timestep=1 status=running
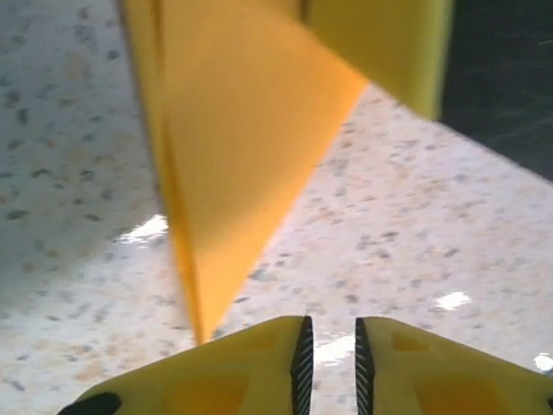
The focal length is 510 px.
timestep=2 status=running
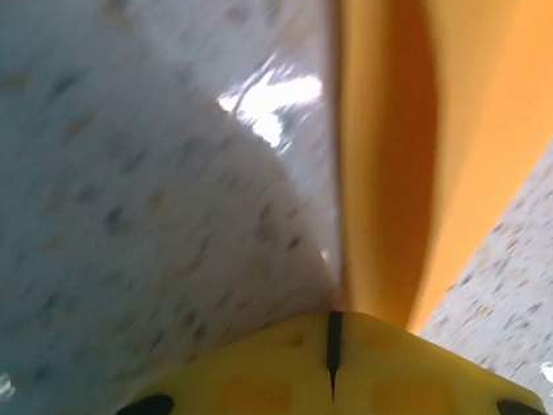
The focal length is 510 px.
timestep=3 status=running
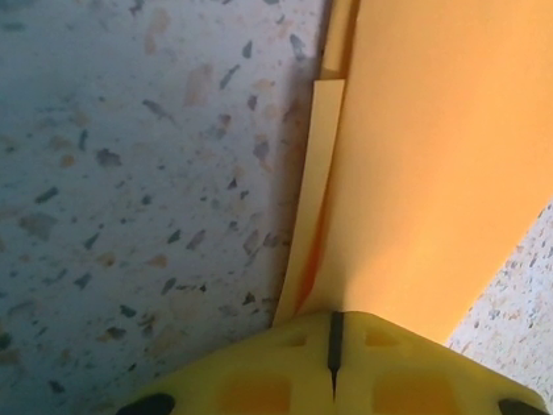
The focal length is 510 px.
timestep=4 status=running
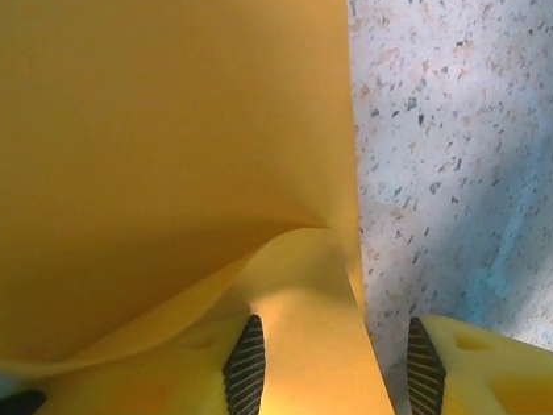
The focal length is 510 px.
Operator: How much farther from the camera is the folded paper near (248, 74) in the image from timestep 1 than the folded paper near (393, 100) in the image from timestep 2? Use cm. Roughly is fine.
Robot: 4
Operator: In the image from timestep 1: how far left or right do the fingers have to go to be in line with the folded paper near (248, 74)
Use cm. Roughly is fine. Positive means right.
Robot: -2
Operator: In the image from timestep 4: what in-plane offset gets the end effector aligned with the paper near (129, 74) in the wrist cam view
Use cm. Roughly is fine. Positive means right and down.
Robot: [-3, -5]
